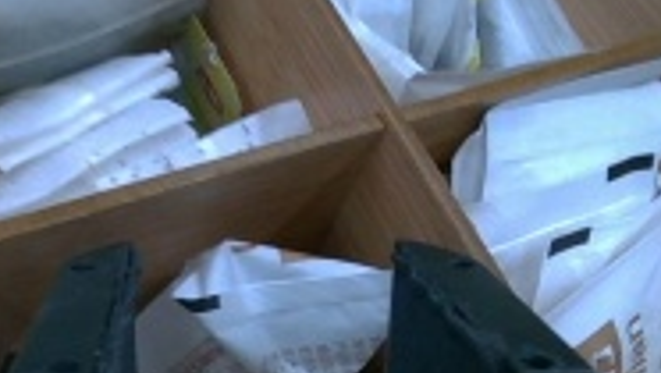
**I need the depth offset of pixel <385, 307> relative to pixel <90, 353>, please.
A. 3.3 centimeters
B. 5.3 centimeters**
B

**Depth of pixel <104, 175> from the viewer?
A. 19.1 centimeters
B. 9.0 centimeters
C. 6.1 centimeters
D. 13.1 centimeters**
D

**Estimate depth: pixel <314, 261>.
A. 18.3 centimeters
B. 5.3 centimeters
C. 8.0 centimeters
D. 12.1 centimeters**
D

